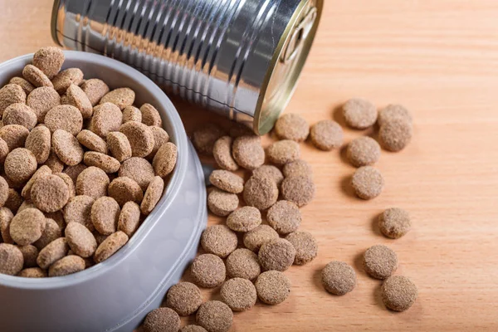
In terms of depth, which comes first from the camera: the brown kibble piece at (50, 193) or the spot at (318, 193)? The brown kibble piece at (50, 193) is nearer the lens.
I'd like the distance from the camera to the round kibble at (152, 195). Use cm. 40.4 centimeters.
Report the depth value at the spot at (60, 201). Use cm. Somewhere near 40.3 centimeters.
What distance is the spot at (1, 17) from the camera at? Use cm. That's 52.8 centimeters.
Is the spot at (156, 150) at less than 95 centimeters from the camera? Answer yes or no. yes
